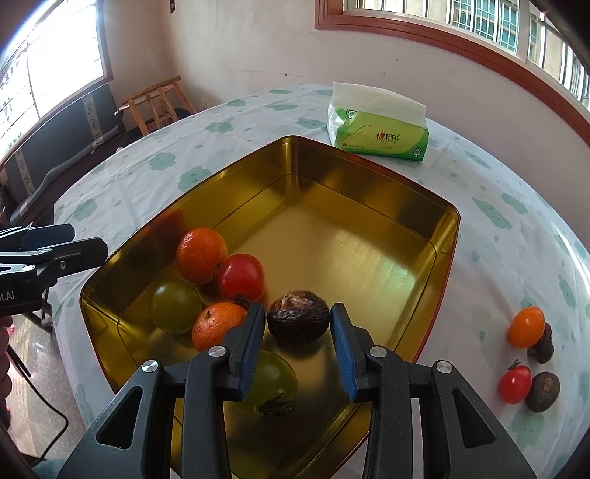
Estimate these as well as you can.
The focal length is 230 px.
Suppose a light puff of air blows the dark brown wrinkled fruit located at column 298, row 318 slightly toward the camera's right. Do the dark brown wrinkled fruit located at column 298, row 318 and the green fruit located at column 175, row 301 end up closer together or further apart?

further apart

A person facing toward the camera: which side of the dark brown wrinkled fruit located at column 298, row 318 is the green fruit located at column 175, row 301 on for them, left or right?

right

